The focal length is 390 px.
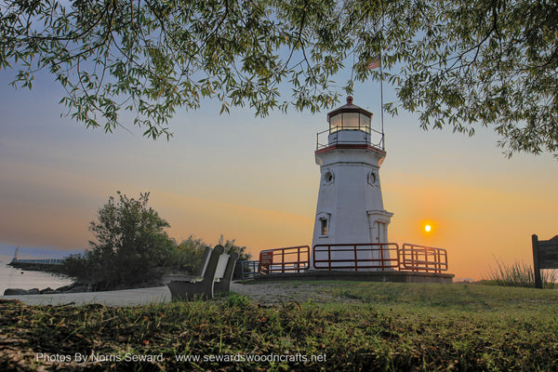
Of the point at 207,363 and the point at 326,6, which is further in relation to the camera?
the point at 326,6

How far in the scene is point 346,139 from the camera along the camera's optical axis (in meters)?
21.5

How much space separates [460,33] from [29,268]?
2163 inches

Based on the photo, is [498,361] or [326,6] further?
[326,6]

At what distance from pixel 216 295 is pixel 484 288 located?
8.66m

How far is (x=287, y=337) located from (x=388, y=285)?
9.26 m

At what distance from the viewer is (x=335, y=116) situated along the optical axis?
22.4 metres

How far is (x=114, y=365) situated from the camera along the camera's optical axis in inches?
107

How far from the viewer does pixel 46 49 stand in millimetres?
6777

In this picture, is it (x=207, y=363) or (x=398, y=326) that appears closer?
(x=207, y=363)

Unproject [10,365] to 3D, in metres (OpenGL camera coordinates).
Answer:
(-1.75, -1.17, -2.52)

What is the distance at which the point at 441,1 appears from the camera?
9297 millimetres

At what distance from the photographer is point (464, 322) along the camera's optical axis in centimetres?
588

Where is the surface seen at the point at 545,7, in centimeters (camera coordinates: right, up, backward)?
(515, 344, -745)

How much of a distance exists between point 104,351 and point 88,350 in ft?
0.39

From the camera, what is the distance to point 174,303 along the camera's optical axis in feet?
19.1

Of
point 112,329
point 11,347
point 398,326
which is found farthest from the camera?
point 398,326

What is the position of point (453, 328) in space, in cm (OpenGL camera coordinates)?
(230, -188, -509)

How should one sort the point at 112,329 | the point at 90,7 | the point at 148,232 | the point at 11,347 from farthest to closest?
1. the point at 148,232
2. the point at 90,7
3. the point at 112,329
4. the point at 11,347

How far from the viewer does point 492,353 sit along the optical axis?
12.9 feet

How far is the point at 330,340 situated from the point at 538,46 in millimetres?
8891

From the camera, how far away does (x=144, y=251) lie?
19.5 meters

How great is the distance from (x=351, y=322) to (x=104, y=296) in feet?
18.6
